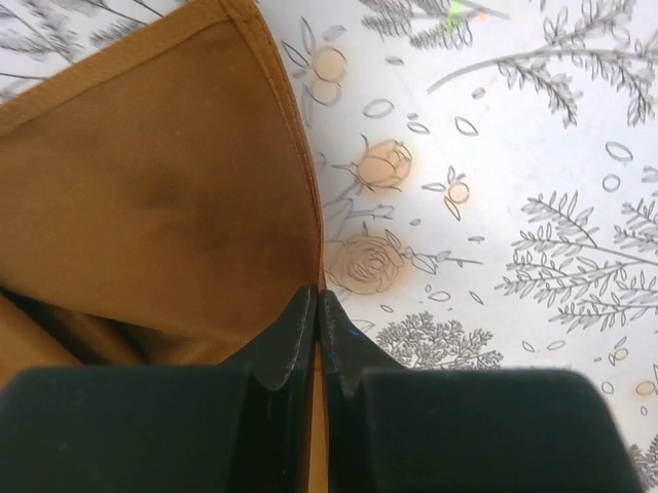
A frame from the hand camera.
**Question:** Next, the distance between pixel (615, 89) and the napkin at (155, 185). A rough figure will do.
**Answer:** 16 centimetres

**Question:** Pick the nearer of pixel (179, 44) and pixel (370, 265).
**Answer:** Pixel (179, 44)

